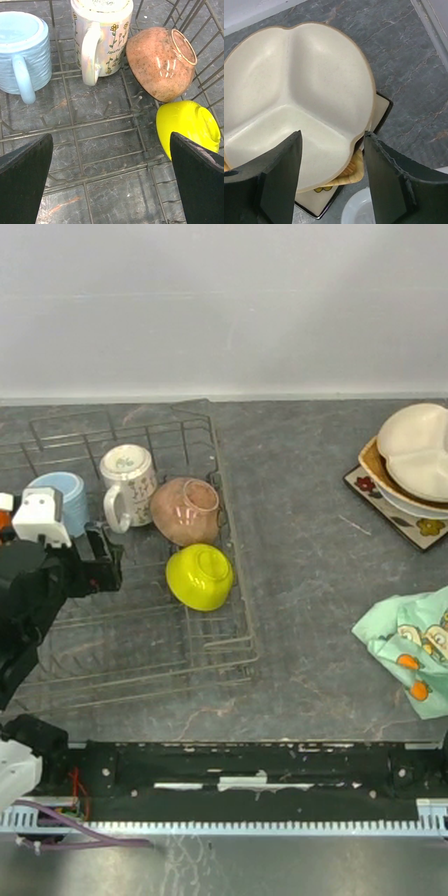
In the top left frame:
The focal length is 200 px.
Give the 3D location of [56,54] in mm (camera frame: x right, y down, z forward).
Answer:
(-112, -117, 406)

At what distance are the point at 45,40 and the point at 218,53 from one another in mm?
411

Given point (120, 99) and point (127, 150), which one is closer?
point (127, 150)

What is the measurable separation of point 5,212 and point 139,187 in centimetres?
29.7

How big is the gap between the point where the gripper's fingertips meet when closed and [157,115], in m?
0.164

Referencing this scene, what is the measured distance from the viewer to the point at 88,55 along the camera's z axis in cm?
26.2

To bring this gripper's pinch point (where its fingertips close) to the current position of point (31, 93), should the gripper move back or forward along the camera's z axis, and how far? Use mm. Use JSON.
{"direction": "forward", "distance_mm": 110}

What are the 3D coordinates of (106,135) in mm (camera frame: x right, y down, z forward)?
(-10, 43, 369)

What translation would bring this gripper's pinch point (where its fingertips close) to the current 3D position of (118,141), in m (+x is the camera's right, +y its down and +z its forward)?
(0.013, 0.035, 0.221)

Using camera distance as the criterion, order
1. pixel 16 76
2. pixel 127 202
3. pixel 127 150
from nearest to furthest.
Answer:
pixel 16 76 → pixel 127 202 → pixel 127 150

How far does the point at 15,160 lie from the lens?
3.68 inches

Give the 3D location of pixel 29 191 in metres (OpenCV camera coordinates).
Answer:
(-0.043, 0.042, 0.106)

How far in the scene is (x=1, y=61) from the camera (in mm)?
254

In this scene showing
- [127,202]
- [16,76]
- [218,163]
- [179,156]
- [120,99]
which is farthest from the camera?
[120,99]

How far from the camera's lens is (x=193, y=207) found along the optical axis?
105mm

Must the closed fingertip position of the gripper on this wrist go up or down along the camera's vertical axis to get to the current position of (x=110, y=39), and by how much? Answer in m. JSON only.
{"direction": "up", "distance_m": 0.121}

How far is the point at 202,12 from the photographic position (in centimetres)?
52.4

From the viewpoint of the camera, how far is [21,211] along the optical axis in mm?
96

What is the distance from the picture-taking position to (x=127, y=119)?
0.388 meters

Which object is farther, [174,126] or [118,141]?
[118,141]

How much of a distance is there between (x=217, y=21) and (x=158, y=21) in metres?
0.219

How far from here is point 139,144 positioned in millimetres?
376

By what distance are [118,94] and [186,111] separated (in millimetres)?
156

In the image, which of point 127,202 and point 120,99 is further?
point 120,99

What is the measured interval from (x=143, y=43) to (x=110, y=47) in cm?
4.8

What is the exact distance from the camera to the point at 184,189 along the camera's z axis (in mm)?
119

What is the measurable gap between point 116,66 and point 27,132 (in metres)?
0.191
